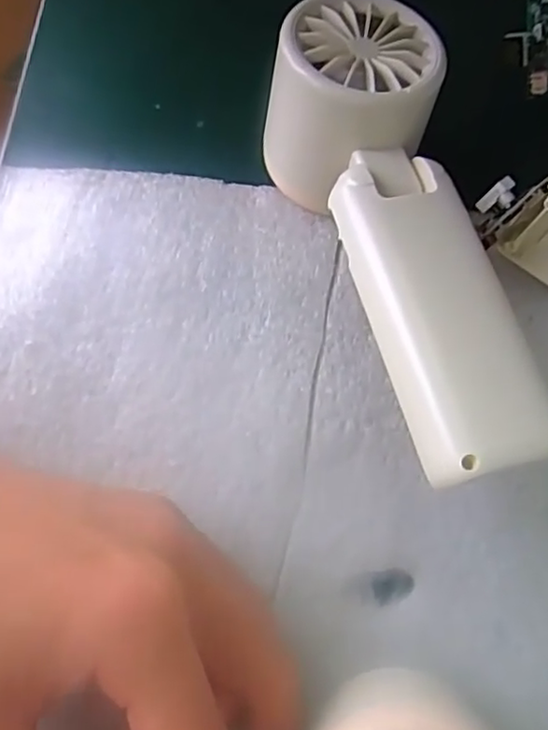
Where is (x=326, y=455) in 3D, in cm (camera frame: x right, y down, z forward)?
(1.7, 3.0, 21.3)

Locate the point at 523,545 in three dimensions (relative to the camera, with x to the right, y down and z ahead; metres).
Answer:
(0.081, 0.058, 0.205)

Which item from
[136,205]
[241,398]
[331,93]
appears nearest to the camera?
[331,93]

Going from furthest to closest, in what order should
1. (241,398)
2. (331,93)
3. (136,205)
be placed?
(136,205)
(241,398)
(331,93)

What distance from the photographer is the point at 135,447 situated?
0.216 metres

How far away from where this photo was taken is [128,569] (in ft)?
0.481

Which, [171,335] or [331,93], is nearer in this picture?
[331,93]

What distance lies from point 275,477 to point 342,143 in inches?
4.39

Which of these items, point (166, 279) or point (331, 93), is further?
point (166, 279)

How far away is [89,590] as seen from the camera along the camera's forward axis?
0.468 ft

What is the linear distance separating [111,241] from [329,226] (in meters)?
0.080

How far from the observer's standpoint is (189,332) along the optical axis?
226 mm

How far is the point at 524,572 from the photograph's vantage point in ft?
0.667

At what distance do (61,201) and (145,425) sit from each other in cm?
9.4

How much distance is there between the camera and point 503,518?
20.7 centimetres

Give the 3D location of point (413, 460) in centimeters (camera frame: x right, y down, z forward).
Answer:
(4.7, 3.2, 21.3)

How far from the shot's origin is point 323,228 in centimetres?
23.8

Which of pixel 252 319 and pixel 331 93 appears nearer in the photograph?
pixel 331 93

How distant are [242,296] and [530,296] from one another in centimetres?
10.4

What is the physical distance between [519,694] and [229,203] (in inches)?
7.49

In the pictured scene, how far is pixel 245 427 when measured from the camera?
0.709 ft

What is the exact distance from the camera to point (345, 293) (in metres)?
0.229

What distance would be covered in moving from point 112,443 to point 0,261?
82 mm
